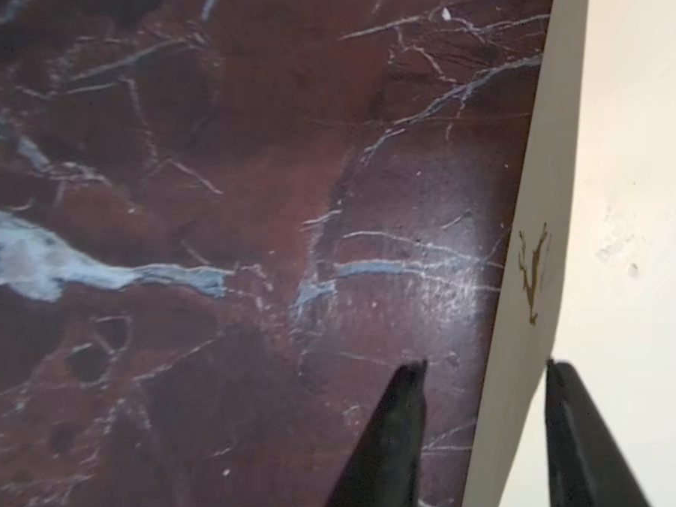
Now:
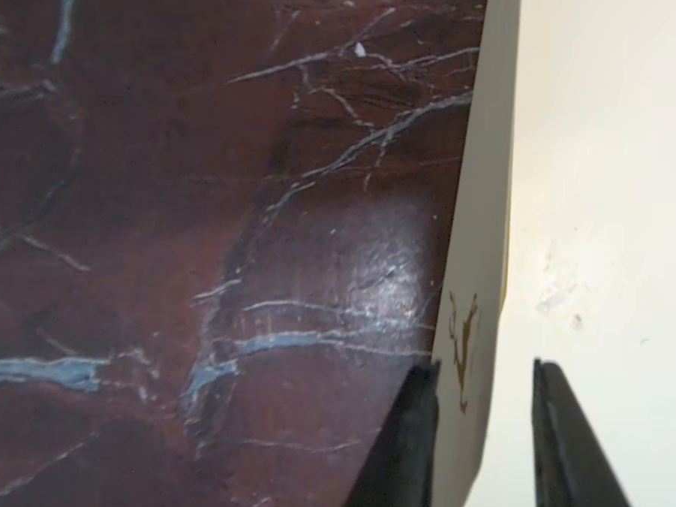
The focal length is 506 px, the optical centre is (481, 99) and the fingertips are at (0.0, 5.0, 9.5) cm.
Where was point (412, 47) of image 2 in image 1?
[490, 13]
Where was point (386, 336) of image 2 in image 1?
[461, 269]
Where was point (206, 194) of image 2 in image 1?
[316, 134]
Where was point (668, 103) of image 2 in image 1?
out of view
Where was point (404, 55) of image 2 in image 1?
[484, 19]
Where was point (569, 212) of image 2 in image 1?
[629, 168]
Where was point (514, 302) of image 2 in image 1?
[576, 247]
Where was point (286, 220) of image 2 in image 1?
[380, 161]
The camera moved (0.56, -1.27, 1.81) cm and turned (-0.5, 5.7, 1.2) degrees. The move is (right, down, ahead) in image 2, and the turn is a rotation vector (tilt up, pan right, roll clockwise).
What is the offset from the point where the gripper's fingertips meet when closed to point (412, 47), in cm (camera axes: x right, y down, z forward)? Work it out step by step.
Match in image 1: (490, 13)
Lens distortion: small
With the camera's turn undone = (490, 13) rotated by (0.5, -5.7, -1.2) degrees = (438, 9)
Disparity in y = 9 − 47 = -38 px
Pixels from centre = 9 − 99 = -90 px
Depth = (focal length × move down − pixels from centre × move ahead) / disparity = (506 × (-1.27) − (-90) × 1.81) / (-38) = (-642.62 − (-162.9)) / (-38) = -479.72 / (-38) = 12.6 cm
Right of the camera = (x − centre x) × depth / focal length = (412 − 481) × 12.6 / 506 = -1.7 cm
Down from the camera = (y − centre y) × depth / focal length = (47 − 99) × 12.6 / 506 = -1.3 cm
Offset = (right, down, depth) − fingertips = (-1.7, -1.3, 12.6) − (0.0, 5.0, 9.5) = (-1.7, -6.3, 3.1) cm
Would closing now pinch that exact spot? no
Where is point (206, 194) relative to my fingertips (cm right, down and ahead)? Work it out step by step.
Match in image 1: (316, 134)
Lens distortion: small
With the camera's turn undone = (316, 134) rotated by (0.5, -5.7, -1.2) degrees = (259, 135)
Disparity in y = 135 − 194 = -59 px
Pixels from centre = 135 − 99 = 36 px
Depth = (focal length × move down − pixels from centre × move ahead) / disparity = (506 × (-1.27) − 36 × 1.81) / (-59) = (-642.62 − 65.16) / (-59) = -707.78 / (-59) = 12.0 cm
Right of the camera ≈ -6.5 cm
Down from the camera ≈ 2.1 cm
Offset = (right, down, depth) − fingertips = (-6.5, 2.1, 12.0) − (0.0, 5.0, 9.5) = (-6.5, -2.9, 2.5) cm
Would closing now pinch that exact spot? no
